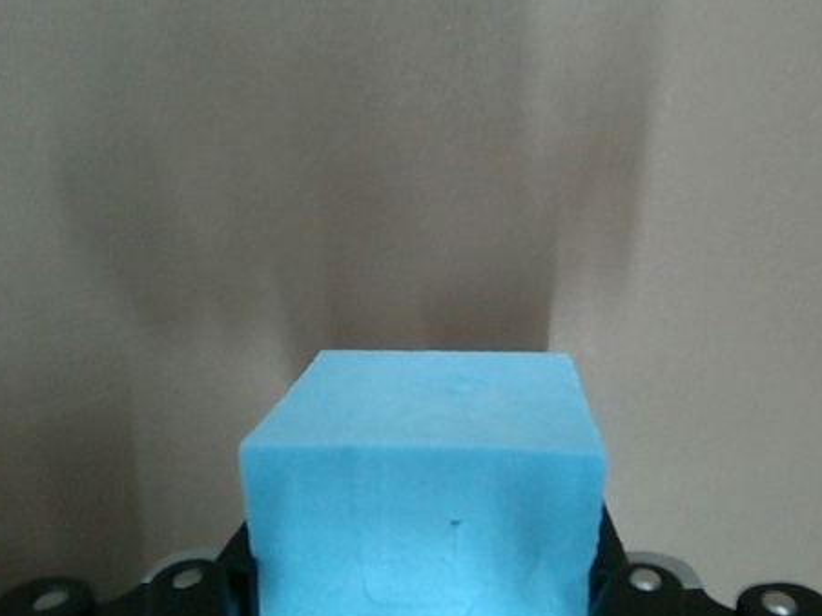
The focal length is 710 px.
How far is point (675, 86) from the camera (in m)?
0.179
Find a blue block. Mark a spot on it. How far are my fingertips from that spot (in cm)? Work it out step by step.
Where the fingertips would meet: at (435, 537), depth ≈ 16.4 cm
Blue block: at (423, 485), depth ≈ 11.5 cm
Ahead = object depth - fingertip depth = 11.5 - 16.4 = -4.9 cm
Right of the fingertips ≈ 0.1 cm
Down from the fingertips ≈ -2.7 cm
Straight-line distance = sqrt(ahead^2 + right^2 + down^2) = sqrt((-4.9)^2 + 0.1^2 + (-2.7)^2) = 5.6 cm
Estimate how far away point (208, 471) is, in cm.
19.8
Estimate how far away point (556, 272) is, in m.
0.190
